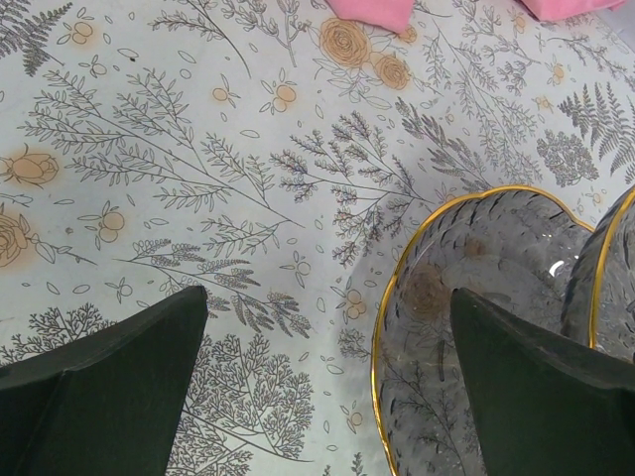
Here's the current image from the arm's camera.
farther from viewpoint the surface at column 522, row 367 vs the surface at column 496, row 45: surface at column 496, row 45
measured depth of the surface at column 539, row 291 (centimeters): 32.0
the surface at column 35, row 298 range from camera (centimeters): 20.6
